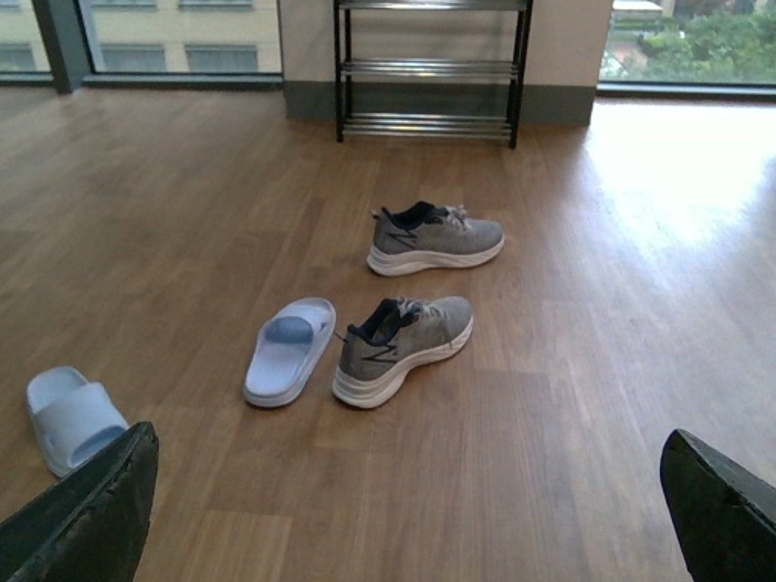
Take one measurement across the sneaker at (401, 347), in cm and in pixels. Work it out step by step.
Real size ≈ 10.1 cm
Endpoints: (376, 311), (415, 367)
Apparent size = √((415 − 376)² + (367 − 311)²) = 68 px
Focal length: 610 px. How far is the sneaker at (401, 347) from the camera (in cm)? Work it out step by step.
Depth = focal length × real size / apparent size = 610 × 10.1 / 68 = 90.6 cm
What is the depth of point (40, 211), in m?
1.407
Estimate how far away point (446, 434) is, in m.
0.796
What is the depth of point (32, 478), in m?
0.736
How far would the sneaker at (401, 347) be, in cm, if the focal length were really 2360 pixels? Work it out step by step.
Depth = focal length × real size / apparent size = 2360 × 10.1 / 68 = 350.5 cm
